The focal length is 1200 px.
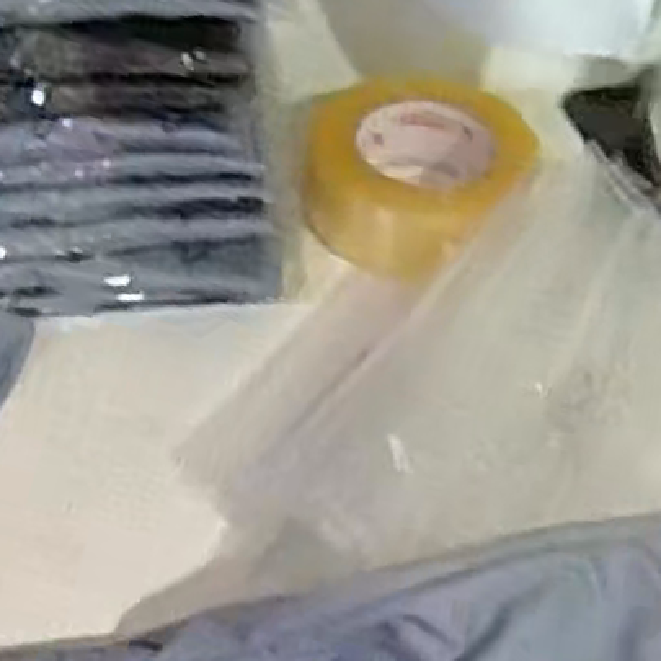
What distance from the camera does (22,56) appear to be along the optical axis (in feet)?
1.695

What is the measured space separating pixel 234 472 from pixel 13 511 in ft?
0.323

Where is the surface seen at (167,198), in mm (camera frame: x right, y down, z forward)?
(-79, -64, 585)

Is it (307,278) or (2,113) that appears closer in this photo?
(2,113)

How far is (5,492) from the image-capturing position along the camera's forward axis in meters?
0.556

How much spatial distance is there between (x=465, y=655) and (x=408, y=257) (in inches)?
9.39

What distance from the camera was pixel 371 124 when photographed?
70.3cm

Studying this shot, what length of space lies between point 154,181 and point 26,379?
0.381 ft

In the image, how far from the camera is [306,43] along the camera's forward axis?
2.310 feet

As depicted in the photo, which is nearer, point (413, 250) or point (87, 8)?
point (87, 8)

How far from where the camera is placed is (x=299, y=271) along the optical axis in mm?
646

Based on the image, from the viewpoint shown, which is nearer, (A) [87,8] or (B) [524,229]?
(A) [87,8]

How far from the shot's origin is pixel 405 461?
483 mm

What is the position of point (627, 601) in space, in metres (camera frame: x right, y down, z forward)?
(0.113, 0.103, 0.458)

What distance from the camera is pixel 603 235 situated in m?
0.589

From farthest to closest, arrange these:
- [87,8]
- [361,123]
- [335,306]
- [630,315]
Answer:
1. [361,123]
2. [335,306]
3. [630,315]
4. [87,8]

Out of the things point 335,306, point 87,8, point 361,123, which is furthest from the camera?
point 361,123

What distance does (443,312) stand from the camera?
1.760 ft

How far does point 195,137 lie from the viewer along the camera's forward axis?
563 millimetres

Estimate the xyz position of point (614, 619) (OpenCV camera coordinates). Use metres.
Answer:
(0.107, 0.108, 0.454)

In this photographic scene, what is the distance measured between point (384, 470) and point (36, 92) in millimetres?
225

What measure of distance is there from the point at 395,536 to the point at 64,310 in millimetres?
232

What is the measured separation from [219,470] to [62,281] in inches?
5.05
